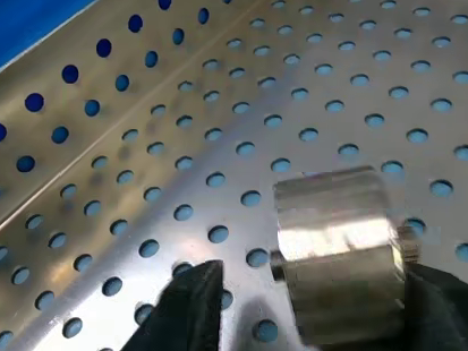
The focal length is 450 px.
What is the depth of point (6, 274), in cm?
14.2
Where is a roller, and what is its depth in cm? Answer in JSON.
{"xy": [338, 254], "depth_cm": 8.9}
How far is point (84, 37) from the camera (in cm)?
14.4
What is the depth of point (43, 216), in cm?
15.3
